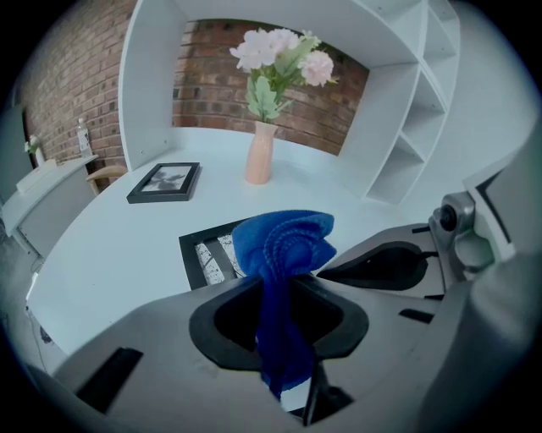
Tell me how far into the scene pixel (268, 221) sits, measured from the camera. [meters] Leave out the unit. Answer: 0.11
Please tell me the depth of pixel (240, 244) as seen from the camera. [meters] Leave out the unit. Answer: 0.11
Is the blue cloth out past 0.06 m from the camera? Answer: yes
